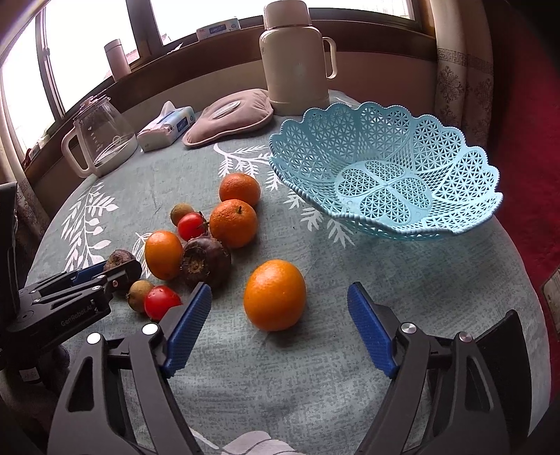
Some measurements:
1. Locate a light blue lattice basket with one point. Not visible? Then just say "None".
(385, 168)
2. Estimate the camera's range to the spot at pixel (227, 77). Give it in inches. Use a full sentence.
The spot at pixel (227, 77) appears at a camera distance of 20.1 inches.
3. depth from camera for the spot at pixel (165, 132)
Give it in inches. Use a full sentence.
In camera coordinates, the spot at pixel (165, 132) has a depth of 14.4 inches.
